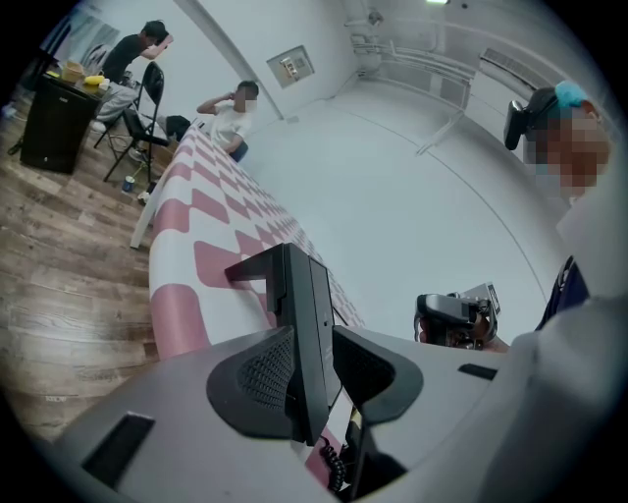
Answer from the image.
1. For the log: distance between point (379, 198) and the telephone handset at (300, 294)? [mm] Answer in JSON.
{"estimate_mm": 1159}
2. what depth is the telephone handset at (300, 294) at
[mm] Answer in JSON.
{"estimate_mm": 136}
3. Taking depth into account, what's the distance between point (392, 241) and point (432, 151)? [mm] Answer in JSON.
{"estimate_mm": 988}
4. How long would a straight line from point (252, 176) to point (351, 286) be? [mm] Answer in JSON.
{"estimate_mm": 1737}
